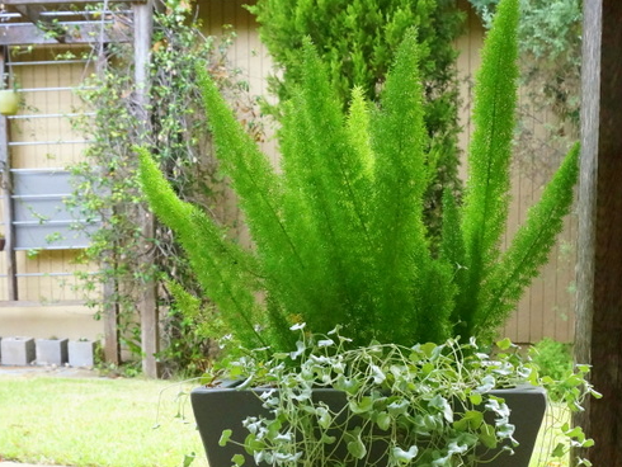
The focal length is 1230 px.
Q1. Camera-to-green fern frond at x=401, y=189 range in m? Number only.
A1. 1.88

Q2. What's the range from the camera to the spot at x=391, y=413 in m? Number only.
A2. 1.75

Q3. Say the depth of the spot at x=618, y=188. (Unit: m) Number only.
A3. 2.00

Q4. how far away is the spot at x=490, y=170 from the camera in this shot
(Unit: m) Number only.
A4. 1.96

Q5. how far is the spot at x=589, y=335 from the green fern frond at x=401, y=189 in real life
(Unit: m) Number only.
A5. 0.39

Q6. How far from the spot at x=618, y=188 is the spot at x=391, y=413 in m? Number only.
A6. 0.56

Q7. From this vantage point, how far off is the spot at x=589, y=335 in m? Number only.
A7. 2.01

